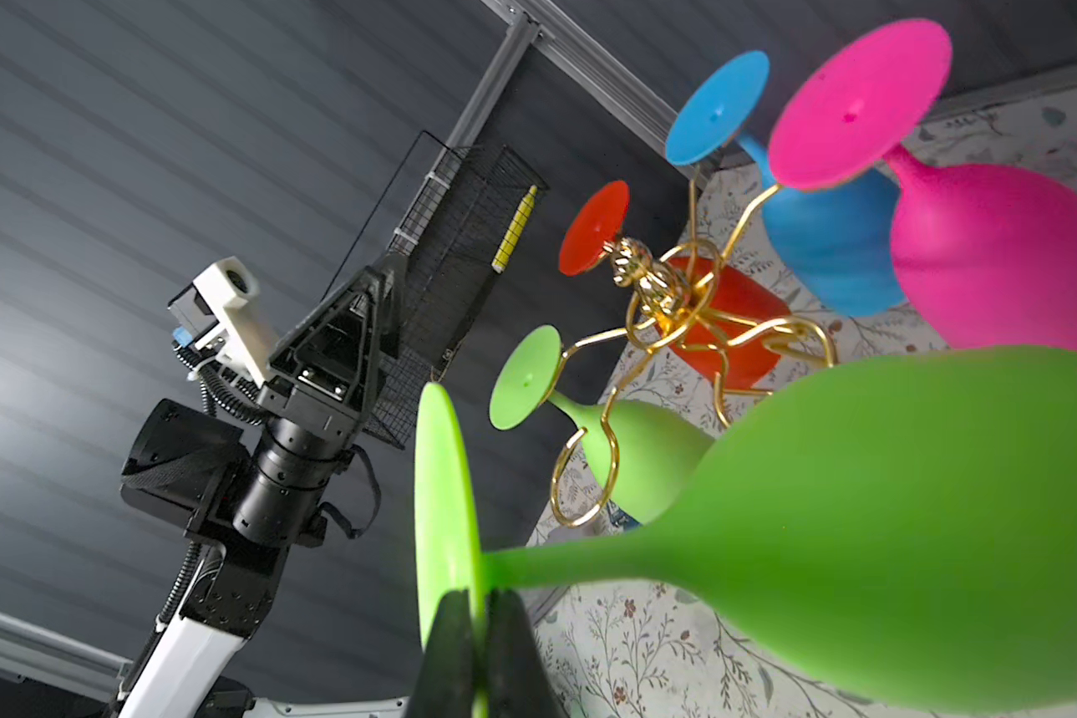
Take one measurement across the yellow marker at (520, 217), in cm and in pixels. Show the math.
Actual size ≈ 11.8 cm
Endpoints: (495, 270), (535, 186)
Size in the image = √((535 - 495)² + (270 - 186)²) = 93 px
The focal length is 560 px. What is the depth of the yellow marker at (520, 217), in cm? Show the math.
Distance = focal length × actual size / size in the image = 560 × 11.8 / 93 = 71.1 cm
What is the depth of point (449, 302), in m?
0.685
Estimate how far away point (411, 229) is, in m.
0.799
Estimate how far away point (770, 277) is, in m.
0.680
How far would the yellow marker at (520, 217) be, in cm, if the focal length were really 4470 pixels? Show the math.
Distance = focal length × actual size / size in the image = 4470 × 11.8 / 93 = 567.2 cm
